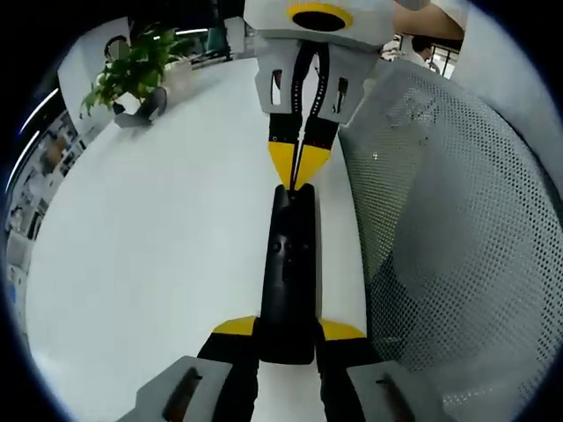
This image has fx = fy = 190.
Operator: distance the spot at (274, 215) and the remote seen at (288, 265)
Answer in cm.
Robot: Around 4.7 cm.
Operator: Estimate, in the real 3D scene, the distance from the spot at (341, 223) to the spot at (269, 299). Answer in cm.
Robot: Around 9.5 cm.
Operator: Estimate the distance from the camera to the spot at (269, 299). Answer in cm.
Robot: Around 11.8 cm.
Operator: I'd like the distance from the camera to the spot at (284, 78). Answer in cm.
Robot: Around 10.0 cm.
